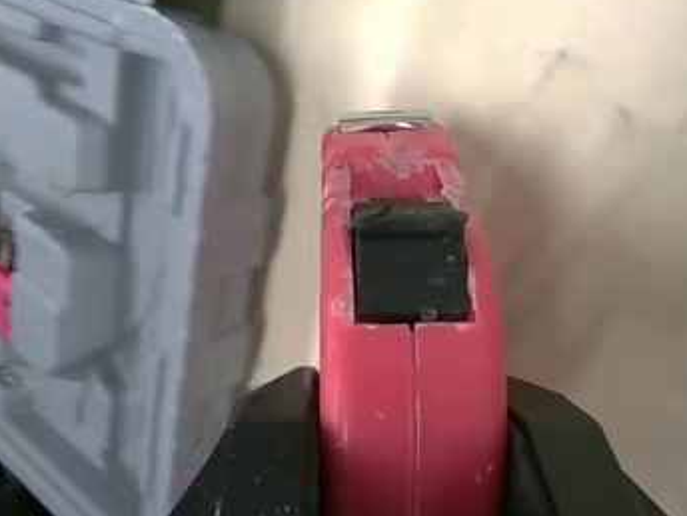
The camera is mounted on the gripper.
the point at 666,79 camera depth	9.7 centimeters
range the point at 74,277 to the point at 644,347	11.5 centimeters
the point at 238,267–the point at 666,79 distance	7.3 centimeters
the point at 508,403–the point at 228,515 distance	3.2 centimeters
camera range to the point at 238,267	13.6 centimeters
